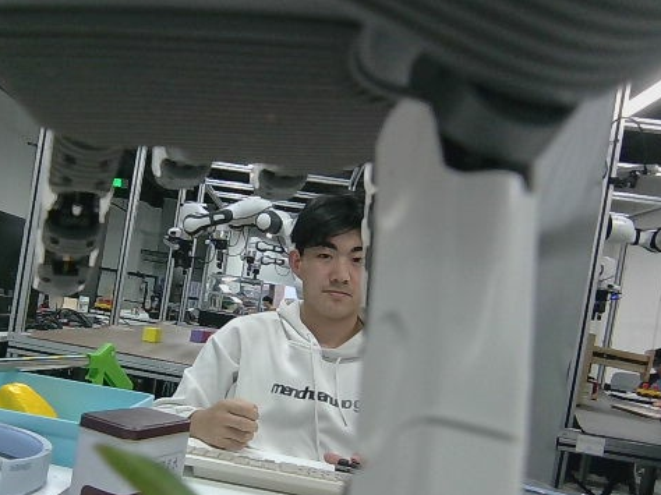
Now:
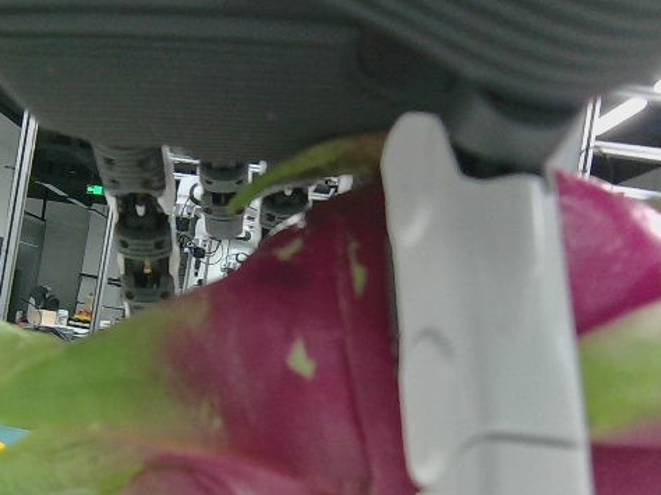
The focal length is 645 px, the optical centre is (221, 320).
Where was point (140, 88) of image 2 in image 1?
on the gripper
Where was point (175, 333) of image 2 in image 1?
out of view
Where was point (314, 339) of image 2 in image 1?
out of view
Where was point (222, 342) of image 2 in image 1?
out of view
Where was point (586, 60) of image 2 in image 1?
on the gripper
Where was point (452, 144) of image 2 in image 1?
moved
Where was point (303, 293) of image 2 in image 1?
out of view
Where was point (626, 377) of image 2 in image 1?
out of view
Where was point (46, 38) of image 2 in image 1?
on the gripper
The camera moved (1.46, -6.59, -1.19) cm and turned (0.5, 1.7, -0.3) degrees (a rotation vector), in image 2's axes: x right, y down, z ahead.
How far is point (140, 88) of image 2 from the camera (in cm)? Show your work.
Match in image 1: it moves with the camera, so can't triangulate
Estimated depth ~ 9.1 cm
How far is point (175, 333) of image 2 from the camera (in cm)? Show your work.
Match in image 1: out of view, so can't triangulate
Estimated depth ~ 11.3 cm
